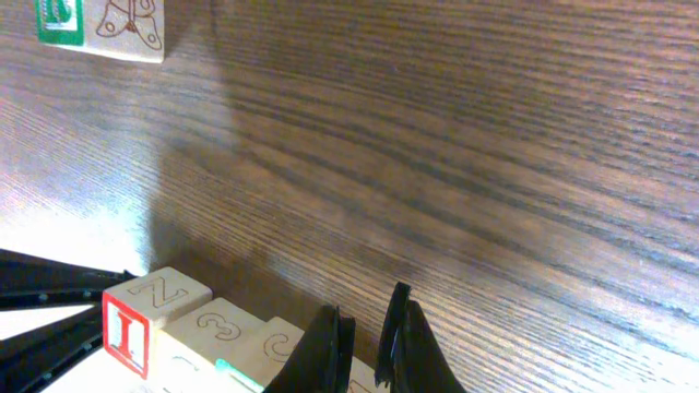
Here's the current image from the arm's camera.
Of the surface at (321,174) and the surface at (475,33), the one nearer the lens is the surface at (475,33).
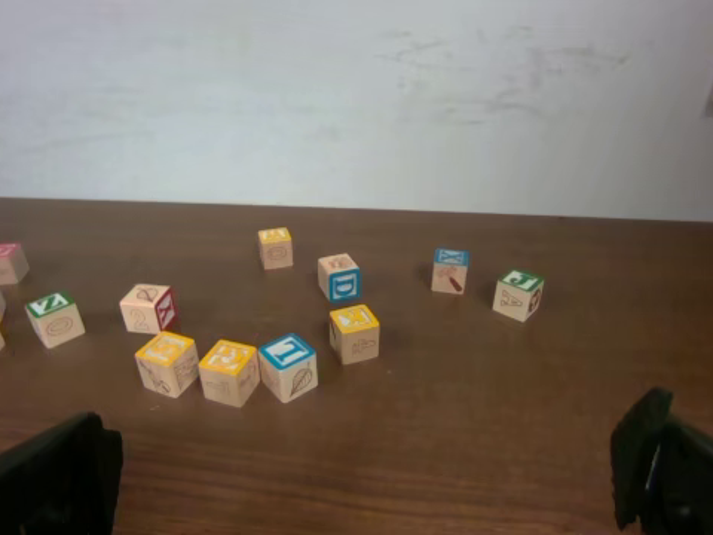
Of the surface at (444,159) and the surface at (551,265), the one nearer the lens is the surface at (551,265).
